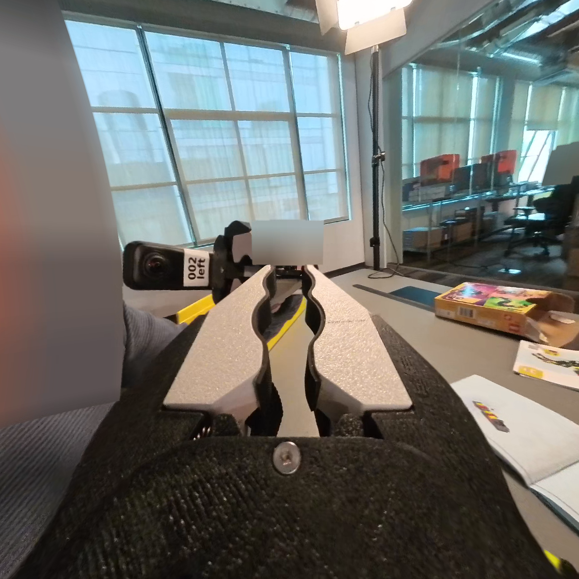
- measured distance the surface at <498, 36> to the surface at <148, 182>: 4.57 m
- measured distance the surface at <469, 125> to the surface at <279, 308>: 6.09 m
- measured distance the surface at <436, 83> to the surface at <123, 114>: 4.53 m
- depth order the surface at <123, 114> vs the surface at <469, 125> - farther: the surface at <469, 125>
